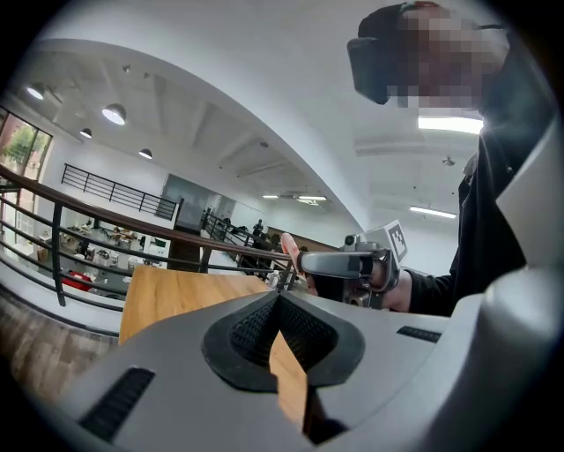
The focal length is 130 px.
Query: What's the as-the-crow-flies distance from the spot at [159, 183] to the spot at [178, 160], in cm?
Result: 113 cm
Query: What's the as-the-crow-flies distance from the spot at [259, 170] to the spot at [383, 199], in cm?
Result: 422 cm
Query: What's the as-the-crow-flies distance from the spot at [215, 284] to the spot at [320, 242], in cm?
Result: 455 cm
